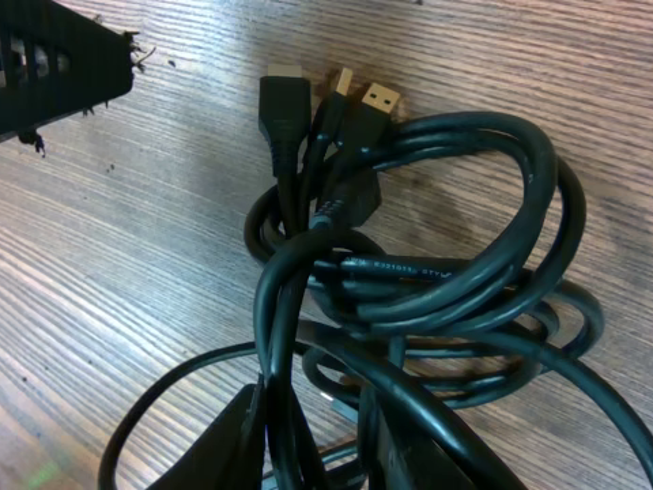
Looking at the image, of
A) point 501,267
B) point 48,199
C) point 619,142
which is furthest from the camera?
point 48,199

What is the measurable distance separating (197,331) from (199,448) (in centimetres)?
17.4

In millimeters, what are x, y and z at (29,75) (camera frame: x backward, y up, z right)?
(-107, 42, -74)

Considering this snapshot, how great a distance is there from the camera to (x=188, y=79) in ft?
0.69

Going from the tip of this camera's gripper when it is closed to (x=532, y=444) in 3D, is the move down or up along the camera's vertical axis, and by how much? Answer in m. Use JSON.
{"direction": "down", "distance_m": 0.044}

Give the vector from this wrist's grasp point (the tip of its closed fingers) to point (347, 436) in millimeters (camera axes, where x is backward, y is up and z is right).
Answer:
(-111, -55, 12)

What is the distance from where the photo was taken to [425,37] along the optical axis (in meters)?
0.17

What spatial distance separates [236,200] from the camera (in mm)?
210

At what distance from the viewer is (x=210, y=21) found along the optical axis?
7.87 inches

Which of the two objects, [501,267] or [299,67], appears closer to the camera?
[501,267]

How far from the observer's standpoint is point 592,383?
0.14m

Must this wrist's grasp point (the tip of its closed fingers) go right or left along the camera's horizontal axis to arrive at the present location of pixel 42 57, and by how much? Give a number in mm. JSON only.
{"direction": "left", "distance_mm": 71}

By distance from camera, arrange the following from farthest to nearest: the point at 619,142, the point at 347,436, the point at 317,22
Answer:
the point at 347,436 > the point at 317,22 > the point at 619,142

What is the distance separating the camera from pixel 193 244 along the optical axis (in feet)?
0.73

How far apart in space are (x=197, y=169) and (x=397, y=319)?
141 millimetres

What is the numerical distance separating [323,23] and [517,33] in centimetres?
7.5

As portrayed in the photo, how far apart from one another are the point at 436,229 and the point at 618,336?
7.4 cm

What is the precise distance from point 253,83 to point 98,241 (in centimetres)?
13.2

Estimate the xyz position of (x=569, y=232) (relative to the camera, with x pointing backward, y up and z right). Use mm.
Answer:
(-116, 3, 64)

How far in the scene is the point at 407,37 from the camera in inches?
6.65

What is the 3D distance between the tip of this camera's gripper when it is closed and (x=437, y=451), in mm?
35

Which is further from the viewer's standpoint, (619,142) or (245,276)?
(245,276)

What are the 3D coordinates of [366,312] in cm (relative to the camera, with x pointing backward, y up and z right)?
(-11.9, -1.8, 1.1)

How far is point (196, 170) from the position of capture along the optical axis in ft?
0.71

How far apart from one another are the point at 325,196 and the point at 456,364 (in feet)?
0.29

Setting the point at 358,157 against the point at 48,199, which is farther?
the point at 48,199

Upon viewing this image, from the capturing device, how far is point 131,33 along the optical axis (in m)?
0.22
